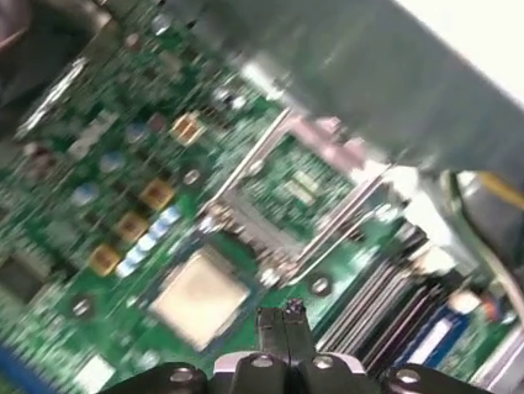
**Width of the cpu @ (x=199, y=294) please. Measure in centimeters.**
Approximately 3.8 cm.

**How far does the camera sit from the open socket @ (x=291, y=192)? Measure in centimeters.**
Its depth is about 22.1 cm.

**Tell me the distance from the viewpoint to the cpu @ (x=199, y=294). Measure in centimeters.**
About 21.2 cm from the camera.

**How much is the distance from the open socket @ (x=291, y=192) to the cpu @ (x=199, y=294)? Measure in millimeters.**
It comes to 60 mm.

